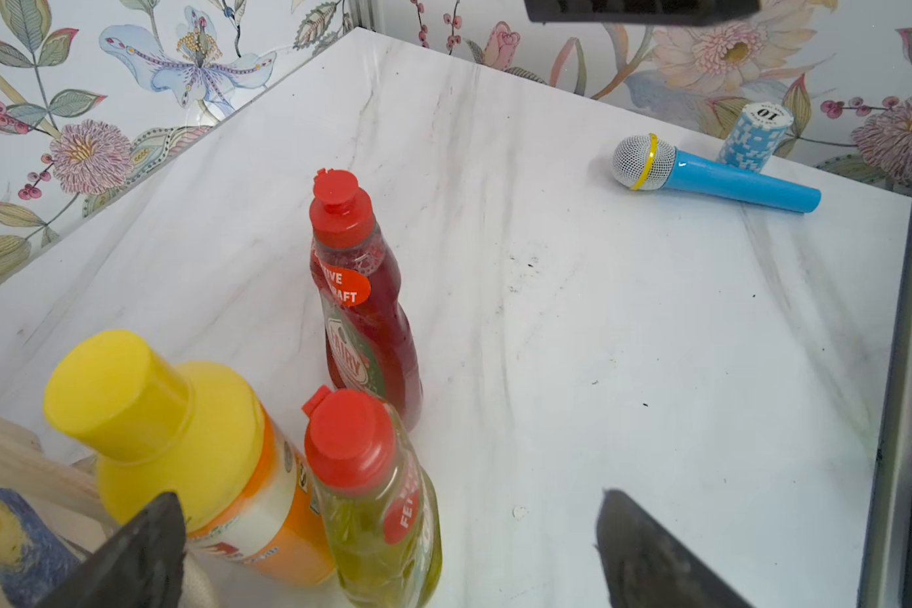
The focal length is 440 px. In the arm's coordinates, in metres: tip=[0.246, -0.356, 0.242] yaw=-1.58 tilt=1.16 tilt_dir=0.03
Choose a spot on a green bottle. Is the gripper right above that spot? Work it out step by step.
Green bottle: at (383, 518)
Where the gripper would land: (414, 582)
Error right in the picture ~ -0.008 m
Error up in the picture ~ 0.014 m
Picture right, in the arm's axes = (cos(yaw), sin(yaw)) = (cos(-1.58), sin(-1.58)) = (-0.009, -1.000)
Picture up, in the arm's axes = (-sin(yaw), cos(yaw)) = (1.000, -0.009)
Move = error right * picture right + error up * picture up = -0.008 * (-0.009, -1.000) + 0.014 * (1.000, -0.009) = (0.014, 0.008) m
New position = tip + move = (0.246, -0.356) + (0.014, 0.008) = (0.260, -0.348) m
Distance to move = sqrt(0.014**2 + 0.008**2) = 0.016 m
Lined up (within 0.02 m)? 0.016 < 0.02, so yes
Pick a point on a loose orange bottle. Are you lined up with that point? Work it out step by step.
Loose orange bottle: at (205, 457)
Where the gripper would land: (414, 582)
Error right in the picture ~ -0.058 m
Error up in the picture ~ 0.022 m
Picture right, in the arm's axes = (cos(yaw), sin(yaw)) = (cos(-1.58), sin(-1.58)) = (-0.009, -1.000)
Picture up, in the arm's axes = (-sin(yaw), cos(yaw)) = (1.000, -0.009)
Move = error right * picture right + error up * picture up = -0.058 * (-0.009, -1.000) + 0.022 * (1.000, -0.009) = (0.023, 0.058) m
New position = tip + move = (0.246, -0.356) + (0.023, 0.058) = (0.269, -0.298) m
Distance to move = sqrt(0.023**2 + 0.058**2) = 0.062 m
Lined up (within 0.02 m)? 0.062 >= 0.02, so no
